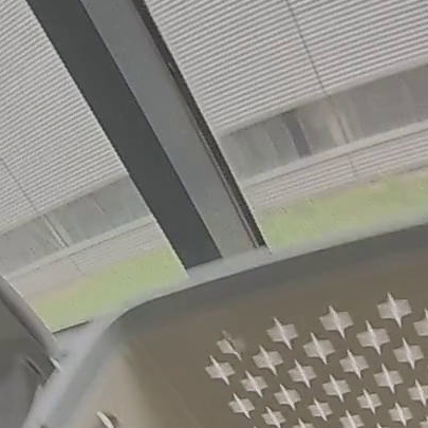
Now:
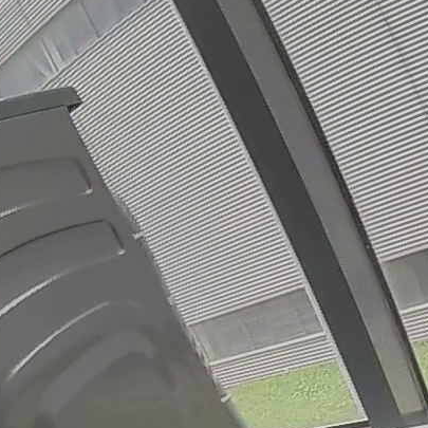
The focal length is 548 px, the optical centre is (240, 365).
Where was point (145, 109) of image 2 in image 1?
out of view
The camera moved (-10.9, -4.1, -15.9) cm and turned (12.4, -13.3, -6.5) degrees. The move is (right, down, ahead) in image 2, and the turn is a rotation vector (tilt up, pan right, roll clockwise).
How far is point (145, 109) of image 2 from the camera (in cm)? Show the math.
Same point in image 1: out of view, so can't triangulate
Depth by eye ≈ 98.6 cm
